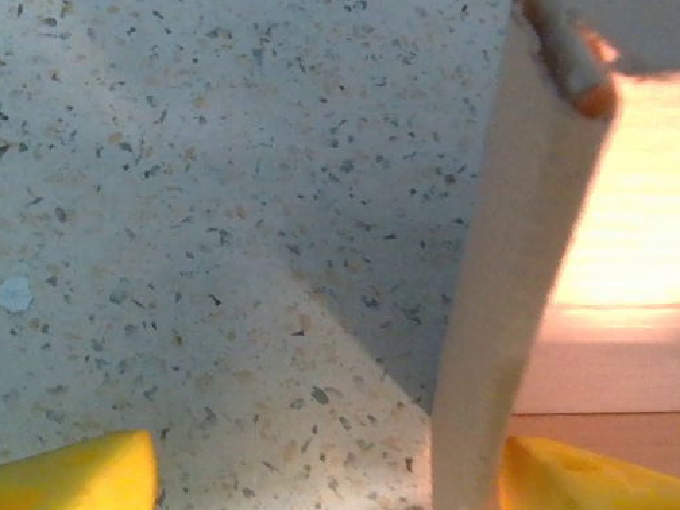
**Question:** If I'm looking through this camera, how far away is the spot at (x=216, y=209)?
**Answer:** Close to 12.6 cm.

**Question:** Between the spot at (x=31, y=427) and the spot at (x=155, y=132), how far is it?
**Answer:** It's about 7.1 cm.

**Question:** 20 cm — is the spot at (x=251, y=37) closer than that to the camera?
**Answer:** yes

